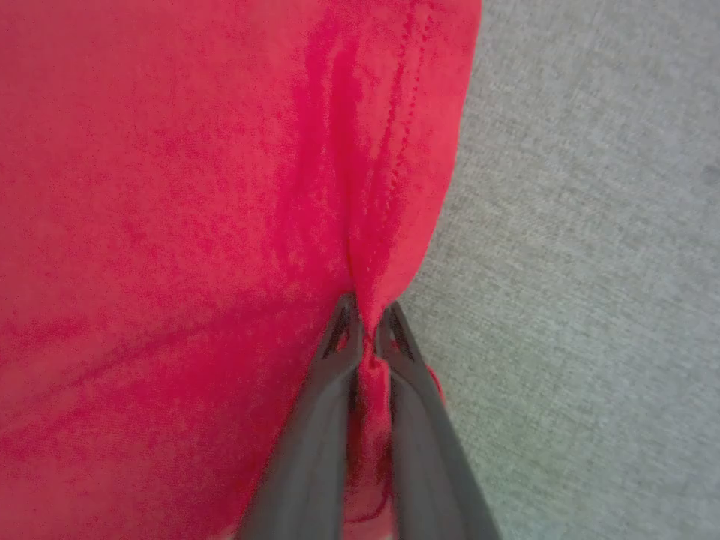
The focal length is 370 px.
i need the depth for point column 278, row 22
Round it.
I'd estimate 10 cm.
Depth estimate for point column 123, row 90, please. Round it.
Its depth is about 10 cm.
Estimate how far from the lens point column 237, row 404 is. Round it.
Approximately 10 cm.
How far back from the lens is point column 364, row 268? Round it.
Roughly 10 cm.
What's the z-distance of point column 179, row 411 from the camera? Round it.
Estimated at 10 cm.
